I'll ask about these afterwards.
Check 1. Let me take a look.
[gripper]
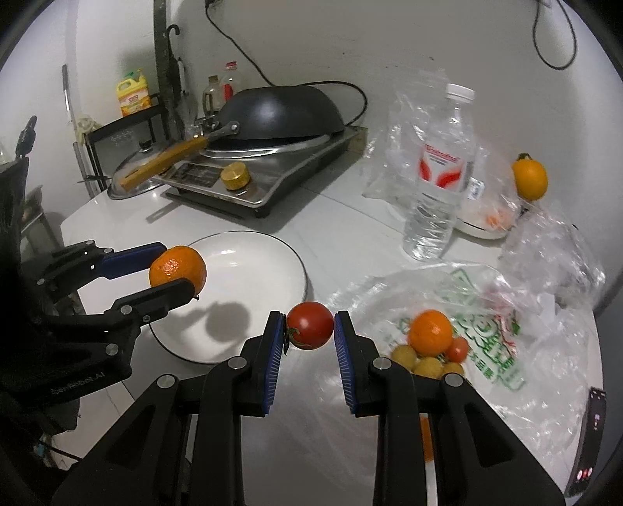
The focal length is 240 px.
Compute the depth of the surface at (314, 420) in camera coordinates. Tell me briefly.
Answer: 16.0 centimeters or so.
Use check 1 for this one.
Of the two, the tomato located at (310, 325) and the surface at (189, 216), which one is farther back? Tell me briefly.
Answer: It would be the surface at (189, 216).
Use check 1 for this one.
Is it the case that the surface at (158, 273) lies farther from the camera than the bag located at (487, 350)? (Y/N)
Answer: N.
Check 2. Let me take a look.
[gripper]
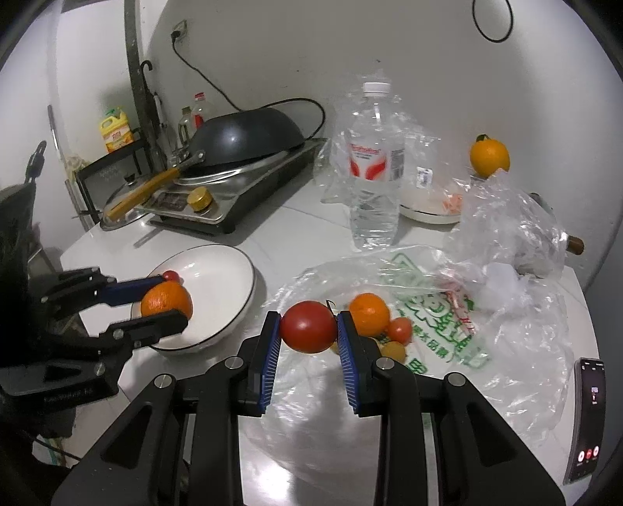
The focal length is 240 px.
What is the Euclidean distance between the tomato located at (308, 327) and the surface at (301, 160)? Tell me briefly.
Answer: Approximately 51.3 centimeters.
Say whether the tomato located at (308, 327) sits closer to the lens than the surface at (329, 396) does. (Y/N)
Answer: Y.
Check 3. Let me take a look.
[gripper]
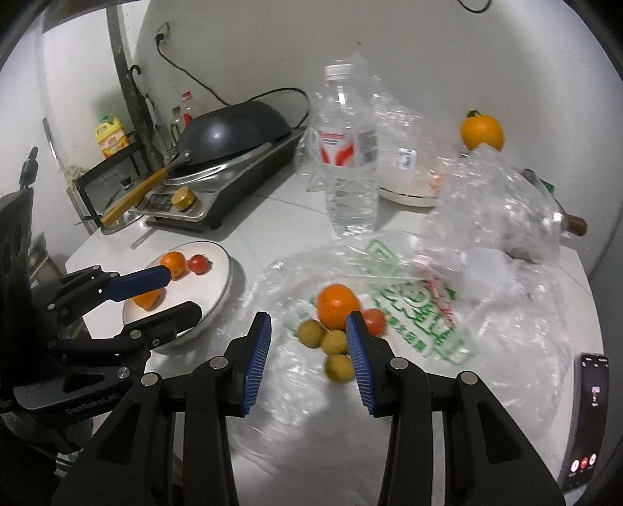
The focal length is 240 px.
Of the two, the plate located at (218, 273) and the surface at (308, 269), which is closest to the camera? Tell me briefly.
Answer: That's the surface at (308, 269).
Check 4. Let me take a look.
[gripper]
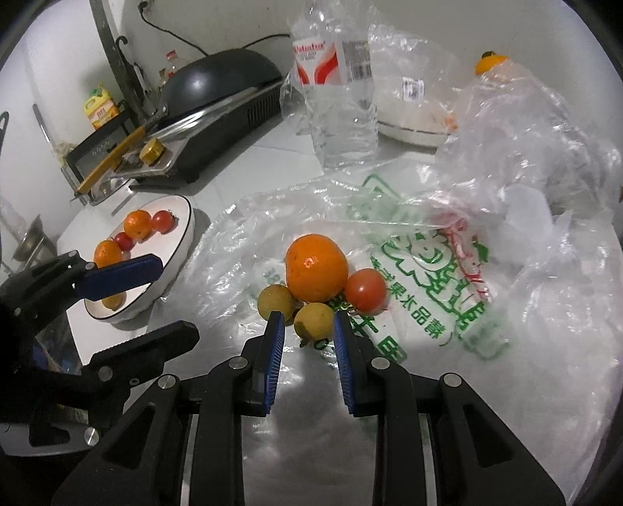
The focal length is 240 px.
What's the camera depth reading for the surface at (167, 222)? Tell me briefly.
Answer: Somewhere near 24.6 centimeters.
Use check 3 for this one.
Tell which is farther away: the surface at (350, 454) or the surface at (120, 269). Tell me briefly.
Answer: The more distant is the surface at (120, 269).
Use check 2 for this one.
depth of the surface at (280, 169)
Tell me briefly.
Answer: Maybe 45.9 centimeters.
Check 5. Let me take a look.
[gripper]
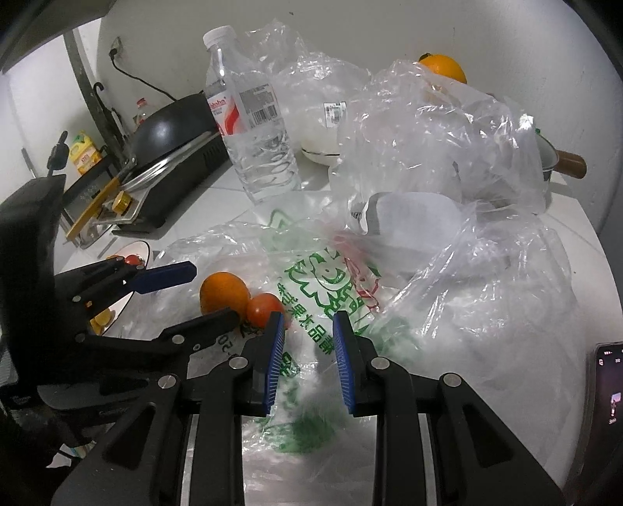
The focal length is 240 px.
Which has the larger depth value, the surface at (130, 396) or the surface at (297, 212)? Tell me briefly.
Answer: The surface at (297, 212) sits farther back.
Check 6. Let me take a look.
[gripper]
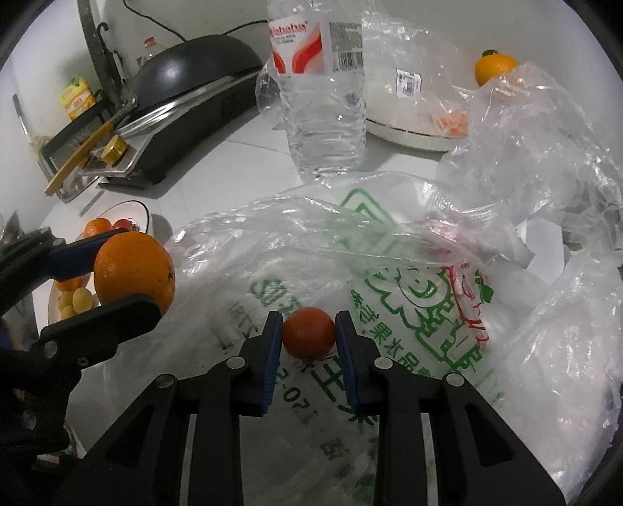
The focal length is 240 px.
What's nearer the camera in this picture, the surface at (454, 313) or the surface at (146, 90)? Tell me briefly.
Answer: Pretty sure it's the surface at (454, 313).
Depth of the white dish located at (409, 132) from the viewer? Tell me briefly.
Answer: Depth: 20.9 centimeters.
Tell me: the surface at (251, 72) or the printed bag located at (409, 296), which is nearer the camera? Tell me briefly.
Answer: That would be the printed bag located at (409, 296).
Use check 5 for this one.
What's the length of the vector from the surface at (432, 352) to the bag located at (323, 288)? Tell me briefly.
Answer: Around 9.7 centimeters.
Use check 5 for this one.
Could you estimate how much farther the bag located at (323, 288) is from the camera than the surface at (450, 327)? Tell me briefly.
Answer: It's 6.5 centimeters deeper.
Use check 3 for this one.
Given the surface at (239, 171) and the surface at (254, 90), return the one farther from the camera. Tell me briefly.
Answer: It would be the surface at (254, 90).
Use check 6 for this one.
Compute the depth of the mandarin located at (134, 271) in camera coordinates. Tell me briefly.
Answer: Close to 7.7 centimeters.
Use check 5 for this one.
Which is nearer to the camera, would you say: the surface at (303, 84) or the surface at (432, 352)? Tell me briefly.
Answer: The surface at (432, 352).
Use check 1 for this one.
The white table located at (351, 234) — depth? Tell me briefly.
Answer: It's 34.5 centimeters away.
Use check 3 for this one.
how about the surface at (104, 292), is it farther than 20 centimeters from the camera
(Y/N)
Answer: N.
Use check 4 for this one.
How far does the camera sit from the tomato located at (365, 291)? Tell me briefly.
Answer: I'd estimate 13.8 centimeters.
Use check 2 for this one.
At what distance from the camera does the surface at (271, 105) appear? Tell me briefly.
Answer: Looks like 61.1 centimeters.
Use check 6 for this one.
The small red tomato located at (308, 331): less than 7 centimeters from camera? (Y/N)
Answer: N.
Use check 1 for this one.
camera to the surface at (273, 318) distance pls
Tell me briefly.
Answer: Its depth is about 11.2 centimeters.
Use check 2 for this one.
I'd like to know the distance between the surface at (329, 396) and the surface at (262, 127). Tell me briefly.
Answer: 50.0 centimeters or so.
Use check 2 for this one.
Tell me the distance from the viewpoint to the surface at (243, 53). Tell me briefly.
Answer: That's 53.9 centimeters.
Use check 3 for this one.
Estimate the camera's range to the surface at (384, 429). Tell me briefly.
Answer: Its depth is about 14.8 centimeters.
